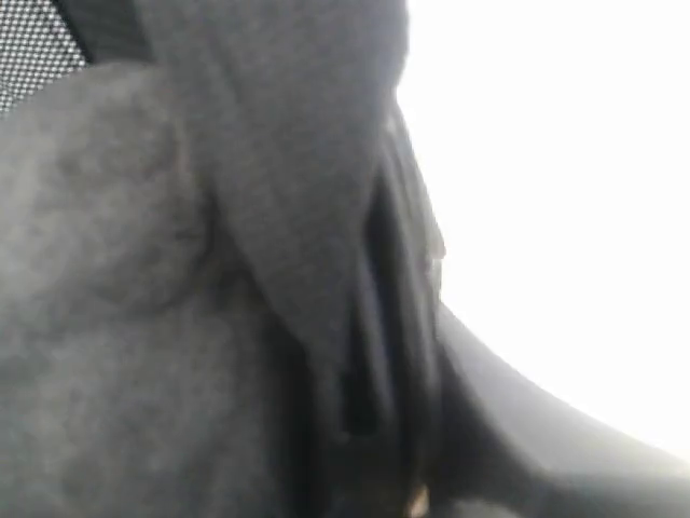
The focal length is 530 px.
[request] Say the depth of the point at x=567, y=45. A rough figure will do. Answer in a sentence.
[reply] The point at x=567, y=45 sits about 0.24 metres away.
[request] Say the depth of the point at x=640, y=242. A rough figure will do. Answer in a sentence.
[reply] The point at x=640, y=242 sits about 0.24 metres away.
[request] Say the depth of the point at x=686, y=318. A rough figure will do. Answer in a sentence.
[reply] The point at x=686, y=318 sits about 0.23 metres away.
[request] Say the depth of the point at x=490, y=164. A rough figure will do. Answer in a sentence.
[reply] The point at x=490, y=164 sits about 0.24 metres away.
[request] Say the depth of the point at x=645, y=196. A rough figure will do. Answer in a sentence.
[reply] The point at x=645, y=196 sits about 0.24 metres away.
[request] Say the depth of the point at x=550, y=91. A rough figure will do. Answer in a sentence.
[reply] The point at x=550, y=91 sits about 0.24 metres away.
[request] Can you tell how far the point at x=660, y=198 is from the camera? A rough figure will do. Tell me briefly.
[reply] About 0.24 metres from the camera.
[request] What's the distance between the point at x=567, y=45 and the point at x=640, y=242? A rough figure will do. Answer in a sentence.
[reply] It's about 0.09 metres.
